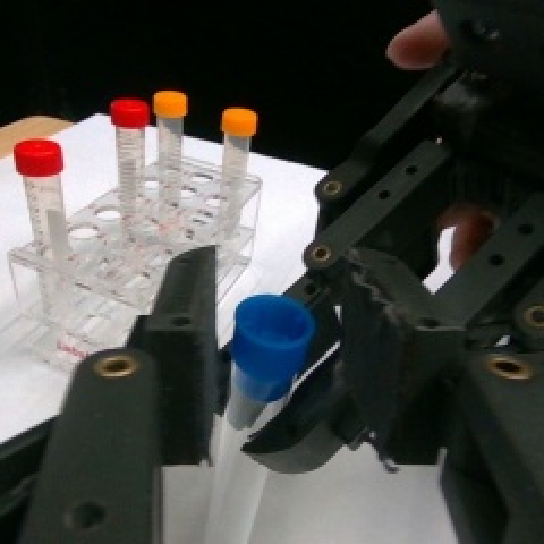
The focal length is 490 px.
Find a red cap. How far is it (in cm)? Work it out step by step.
Position in the image: (37, 153)
Opposite edges: (14, 157), (62, 157)
Apparent size = 62 − 14 = 48 px
Real size ≈ 2.0 cm
Depth = focal length × real size / apparent size = 490 × 2.0 / 48 = 20.4 cm
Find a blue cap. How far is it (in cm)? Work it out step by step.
Position in the image: (273, 334)
Opposite edges: (264, 401), (278, 295)
Apparent size = √((278 − 264)² + (401 − 295)²) = 107 px
Real size ≈ 2.3 cm
Depth = focal length × real size / apparent size = 490 × 2.3 / 107 = 10.5 cm
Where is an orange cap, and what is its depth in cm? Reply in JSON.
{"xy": [241, 119], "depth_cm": 30.0}
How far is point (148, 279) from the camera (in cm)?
24.4
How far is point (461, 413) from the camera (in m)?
0.068
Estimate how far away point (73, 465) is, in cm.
5.3
